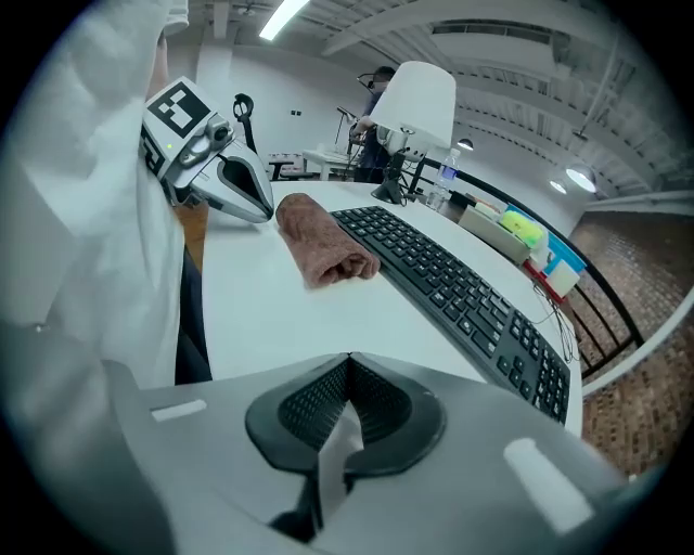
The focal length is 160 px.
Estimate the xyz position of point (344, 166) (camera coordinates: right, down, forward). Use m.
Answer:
(-0.029, -0.848, 1.147)

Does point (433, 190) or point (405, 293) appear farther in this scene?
point (433, 190)

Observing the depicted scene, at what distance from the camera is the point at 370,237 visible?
0.710 feet

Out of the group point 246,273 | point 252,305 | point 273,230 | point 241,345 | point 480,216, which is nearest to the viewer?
point 241,345

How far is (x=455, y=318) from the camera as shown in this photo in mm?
139

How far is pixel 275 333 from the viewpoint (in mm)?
116

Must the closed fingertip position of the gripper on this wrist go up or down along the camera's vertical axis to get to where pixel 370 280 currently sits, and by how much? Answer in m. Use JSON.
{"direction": "up", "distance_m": 0.046}

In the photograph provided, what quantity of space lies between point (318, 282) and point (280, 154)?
384.8 cm

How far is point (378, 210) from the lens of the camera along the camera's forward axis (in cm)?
29.4

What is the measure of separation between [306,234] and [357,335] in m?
0.114

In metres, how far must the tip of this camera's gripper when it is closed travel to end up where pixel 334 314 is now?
0.038

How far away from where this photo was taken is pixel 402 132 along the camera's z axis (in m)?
0.341

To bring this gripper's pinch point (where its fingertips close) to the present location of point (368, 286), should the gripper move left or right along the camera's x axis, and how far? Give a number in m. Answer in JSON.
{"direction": "right", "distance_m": 0.028}

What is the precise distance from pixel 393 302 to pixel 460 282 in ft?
0.315

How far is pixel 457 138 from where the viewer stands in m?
2.863

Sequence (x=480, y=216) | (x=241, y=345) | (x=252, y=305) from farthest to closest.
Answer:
1. (x=480, y=216)
2. (x=252, y=305)
3. (x=241, y=345)

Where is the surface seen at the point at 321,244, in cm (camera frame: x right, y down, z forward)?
(-2.5, -2.9, 15.4)

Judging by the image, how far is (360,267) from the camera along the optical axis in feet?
0.537

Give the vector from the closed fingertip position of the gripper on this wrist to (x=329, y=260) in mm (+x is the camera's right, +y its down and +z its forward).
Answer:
(-9, -65, 35)

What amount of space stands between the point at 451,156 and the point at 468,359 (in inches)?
24.44

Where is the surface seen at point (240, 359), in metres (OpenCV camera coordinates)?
(-0.076, 0.060, 0.095)

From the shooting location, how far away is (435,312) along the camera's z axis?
5.78 inches

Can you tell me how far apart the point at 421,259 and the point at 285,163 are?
5.705 ft

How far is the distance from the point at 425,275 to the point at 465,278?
6.7 cm

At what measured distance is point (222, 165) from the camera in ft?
0.470

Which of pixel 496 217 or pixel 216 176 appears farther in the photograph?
pixel 496 217

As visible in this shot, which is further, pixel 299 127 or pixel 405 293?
pixel 299 127
